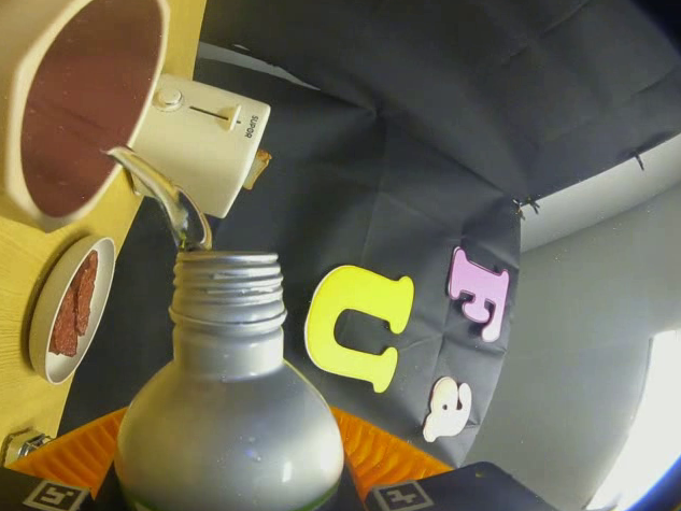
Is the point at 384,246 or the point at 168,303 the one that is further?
the point at 384,246

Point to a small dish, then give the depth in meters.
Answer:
(72, 308), 0.298 meters

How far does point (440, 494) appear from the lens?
0.068 m

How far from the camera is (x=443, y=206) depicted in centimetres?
110.0

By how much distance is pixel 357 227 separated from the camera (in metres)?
0.894

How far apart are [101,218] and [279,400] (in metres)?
0.437

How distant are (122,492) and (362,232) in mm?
853

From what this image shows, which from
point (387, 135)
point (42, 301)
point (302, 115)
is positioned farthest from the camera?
point (387, 135)

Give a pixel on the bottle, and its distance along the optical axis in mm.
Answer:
(227,469), 65 mm

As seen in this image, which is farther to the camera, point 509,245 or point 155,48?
point 509,245

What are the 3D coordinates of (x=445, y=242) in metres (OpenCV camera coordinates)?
(0.335, -0.047, 1.074)

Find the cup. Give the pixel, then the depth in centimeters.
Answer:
(2, 98), 2.8 centimeters

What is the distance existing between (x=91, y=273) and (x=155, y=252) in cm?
29.3

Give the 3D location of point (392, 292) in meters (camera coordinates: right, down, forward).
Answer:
(0.139, 0.106, 0.917)

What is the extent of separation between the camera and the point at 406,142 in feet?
3.513

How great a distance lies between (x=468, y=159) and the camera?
3.667 ft

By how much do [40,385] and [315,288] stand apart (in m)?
0.598

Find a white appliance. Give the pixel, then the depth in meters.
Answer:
[204, 141], 0.350 meters

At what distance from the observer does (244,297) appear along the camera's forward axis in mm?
81

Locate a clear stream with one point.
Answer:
[166, 189]

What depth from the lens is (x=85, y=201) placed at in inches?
3.09

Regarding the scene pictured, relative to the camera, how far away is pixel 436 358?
3.227 ft
